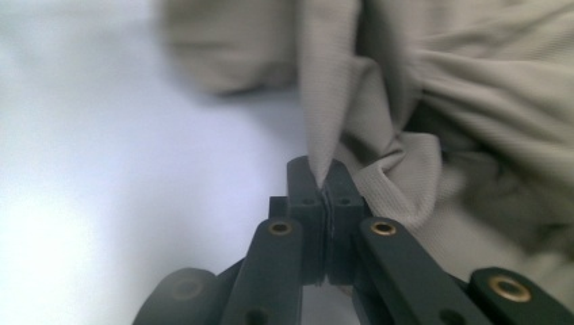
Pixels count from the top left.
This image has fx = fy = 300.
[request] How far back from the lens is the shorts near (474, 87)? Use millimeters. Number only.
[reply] 132
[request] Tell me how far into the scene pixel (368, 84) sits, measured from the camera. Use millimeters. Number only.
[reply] 126
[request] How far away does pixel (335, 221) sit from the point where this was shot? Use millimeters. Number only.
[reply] 77
